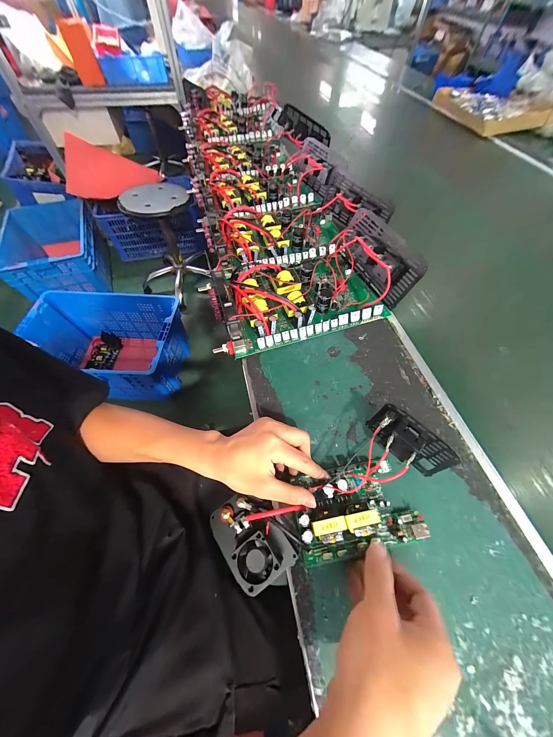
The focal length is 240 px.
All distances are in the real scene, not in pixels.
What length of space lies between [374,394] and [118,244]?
1.792 m

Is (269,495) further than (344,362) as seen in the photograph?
No

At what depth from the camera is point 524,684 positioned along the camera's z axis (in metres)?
0.216

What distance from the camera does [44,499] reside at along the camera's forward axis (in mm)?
226

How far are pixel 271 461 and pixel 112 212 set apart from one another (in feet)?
5.601

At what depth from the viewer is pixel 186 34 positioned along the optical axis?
113.8cm

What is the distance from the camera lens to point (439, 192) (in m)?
0.985

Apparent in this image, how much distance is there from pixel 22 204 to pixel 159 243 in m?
0.707

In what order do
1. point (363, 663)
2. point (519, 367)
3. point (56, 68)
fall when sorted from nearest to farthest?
point (363, 663), point (519, 367), point (56, 68)

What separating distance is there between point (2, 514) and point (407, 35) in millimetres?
2595

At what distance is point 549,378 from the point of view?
2.654 feet

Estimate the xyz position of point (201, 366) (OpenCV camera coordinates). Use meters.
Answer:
(-0.380, -0.009, 1.205)

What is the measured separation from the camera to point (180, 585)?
0.372 meters

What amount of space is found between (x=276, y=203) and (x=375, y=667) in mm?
744

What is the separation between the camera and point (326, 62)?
51.40 inches

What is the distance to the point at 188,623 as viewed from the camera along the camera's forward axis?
349 millimetres

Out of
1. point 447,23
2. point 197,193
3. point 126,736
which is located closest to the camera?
point 126,736

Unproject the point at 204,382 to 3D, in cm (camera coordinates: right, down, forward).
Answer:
(-36.3, 7.1, 120.6)

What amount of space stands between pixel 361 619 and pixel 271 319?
347mm

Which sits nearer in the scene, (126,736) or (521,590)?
(521,590)

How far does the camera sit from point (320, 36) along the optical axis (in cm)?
146.1

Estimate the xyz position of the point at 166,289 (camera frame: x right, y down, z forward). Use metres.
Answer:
(-0.685, -0.491, 1.485)

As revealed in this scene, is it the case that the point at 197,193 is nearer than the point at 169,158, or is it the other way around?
the point at 197,193
